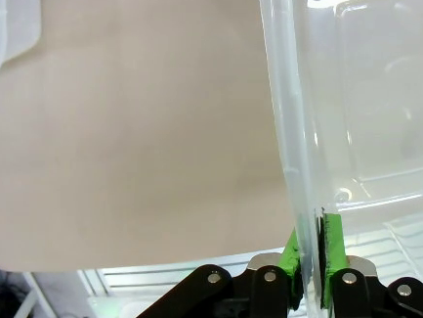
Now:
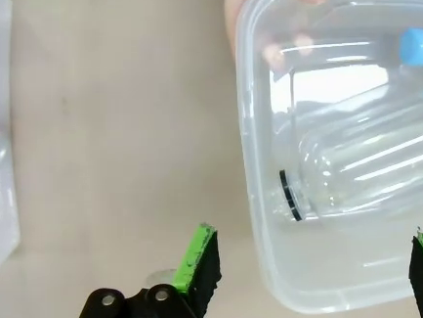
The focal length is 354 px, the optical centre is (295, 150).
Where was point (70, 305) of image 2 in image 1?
[93, 105]
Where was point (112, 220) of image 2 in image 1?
out of view
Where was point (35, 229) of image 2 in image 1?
[60, 19]
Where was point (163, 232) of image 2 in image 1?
[207, 1]
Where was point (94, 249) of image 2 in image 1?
[125, 29]
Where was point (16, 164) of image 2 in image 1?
out of view
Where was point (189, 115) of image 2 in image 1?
out of view
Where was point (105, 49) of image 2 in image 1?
out of view
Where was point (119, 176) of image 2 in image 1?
out of view
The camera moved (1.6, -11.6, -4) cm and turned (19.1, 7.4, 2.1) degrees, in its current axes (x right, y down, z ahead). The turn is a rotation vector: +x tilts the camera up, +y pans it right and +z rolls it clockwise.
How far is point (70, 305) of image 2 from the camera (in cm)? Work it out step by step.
Same point in image 1: (93, 105)
Lens distortion: too large to triangulate
Depth by eye ≈ 32.7 cm
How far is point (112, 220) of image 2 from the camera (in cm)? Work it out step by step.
Same point in image 1: out of view, so can't triangulate
Depth by eye ≈ 34.0 cm
